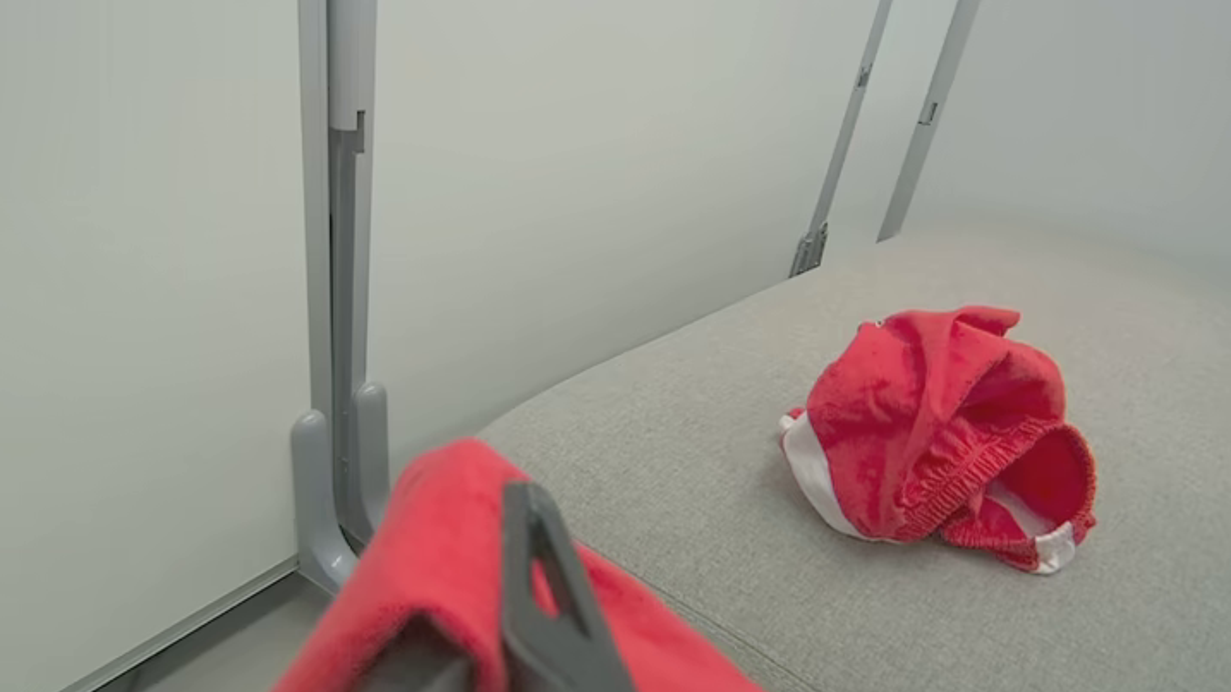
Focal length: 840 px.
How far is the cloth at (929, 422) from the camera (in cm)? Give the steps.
Physical size ≈ 16.1 cm
Endpoints: (806, 397), (1091, 455)
Size in the image = √((1091 − 806)² + (455 − 397)²) = 291 px
Depth = focal length × physical size ÷ size in the image = 840 × 16.1 ÷ 291 = 46.5 cm
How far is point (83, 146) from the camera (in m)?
0.528
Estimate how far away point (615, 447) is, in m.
0.564
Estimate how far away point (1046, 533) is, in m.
0.472
